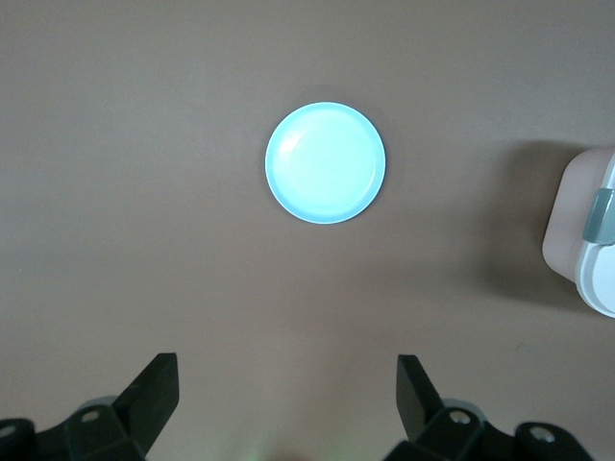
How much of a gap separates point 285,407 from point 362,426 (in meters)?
0.144

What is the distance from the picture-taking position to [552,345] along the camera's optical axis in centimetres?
62.3

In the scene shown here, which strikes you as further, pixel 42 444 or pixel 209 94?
pixel 209 94

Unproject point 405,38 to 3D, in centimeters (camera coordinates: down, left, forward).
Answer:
(-29.3, -14.1, 55.4)

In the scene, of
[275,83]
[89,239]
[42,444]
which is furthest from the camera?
[89,239]

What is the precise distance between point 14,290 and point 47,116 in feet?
1.042

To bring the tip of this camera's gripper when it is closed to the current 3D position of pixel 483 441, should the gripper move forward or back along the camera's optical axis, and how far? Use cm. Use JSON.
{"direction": "back", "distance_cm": 6.6}

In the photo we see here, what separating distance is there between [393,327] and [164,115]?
1.691ft

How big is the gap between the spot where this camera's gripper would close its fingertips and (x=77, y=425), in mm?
84

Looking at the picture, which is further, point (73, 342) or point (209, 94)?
point (73, 342)

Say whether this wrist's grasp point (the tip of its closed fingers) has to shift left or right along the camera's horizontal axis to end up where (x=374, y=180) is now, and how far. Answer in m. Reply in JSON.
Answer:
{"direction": "right", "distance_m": 0.110}

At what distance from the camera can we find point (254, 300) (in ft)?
2.105

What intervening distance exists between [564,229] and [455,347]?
0.254m

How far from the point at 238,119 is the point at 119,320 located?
41.4cm

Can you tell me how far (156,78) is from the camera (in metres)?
0.586

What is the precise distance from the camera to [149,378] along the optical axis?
0.127m

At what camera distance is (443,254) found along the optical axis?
1.994 ft

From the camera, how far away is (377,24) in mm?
552

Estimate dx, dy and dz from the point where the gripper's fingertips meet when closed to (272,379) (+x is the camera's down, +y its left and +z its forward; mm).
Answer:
(198, 58, 502)

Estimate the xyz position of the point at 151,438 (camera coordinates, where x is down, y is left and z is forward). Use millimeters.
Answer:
(70, 54, 126)

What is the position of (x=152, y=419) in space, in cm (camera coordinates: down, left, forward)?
(6.4, 5.5, 12.8)

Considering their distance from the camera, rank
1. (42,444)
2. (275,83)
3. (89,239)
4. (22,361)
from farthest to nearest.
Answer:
1. (22,361)
2. (89,239)
3. (275,83)
4. (42,444)

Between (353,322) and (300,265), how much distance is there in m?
0.134

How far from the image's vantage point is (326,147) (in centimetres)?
58.2

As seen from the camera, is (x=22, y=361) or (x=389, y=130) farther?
(x=22, y=361)

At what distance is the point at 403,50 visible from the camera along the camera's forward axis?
0.556 meters

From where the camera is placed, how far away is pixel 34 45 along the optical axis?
0.589m
